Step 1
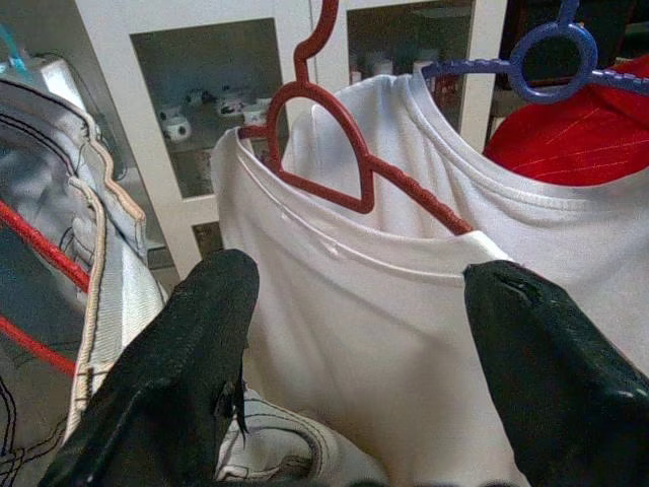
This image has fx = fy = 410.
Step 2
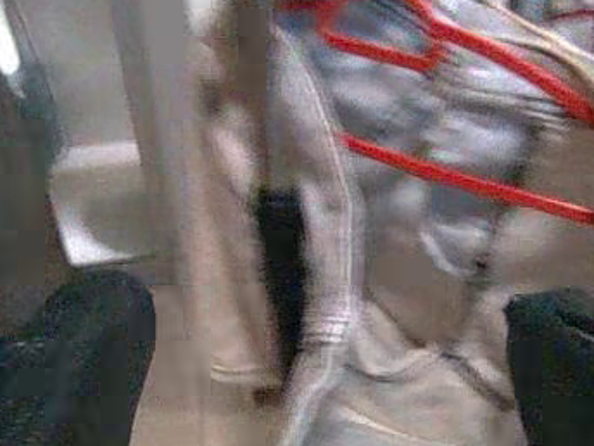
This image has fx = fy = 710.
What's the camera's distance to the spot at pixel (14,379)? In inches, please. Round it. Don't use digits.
three inches

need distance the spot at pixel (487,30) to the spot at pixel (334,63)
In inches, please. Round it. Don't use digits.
three inches

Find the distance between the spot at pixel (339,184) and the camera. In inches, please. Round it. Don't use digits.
fourteen inches

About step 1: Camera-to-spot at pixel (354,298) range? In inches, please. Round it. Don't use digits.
ten inches

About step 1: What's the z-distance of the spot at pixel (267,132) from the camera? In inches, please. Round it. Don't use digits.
ten inches

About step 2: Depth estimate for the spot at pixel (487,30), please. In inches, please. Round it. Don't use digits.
fourteen inches

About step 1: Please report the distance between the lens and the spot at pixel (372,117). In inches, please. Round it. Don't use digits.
twelve inches

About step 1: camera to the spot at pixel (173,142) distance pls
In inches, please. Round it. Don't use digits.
thirty-three inches

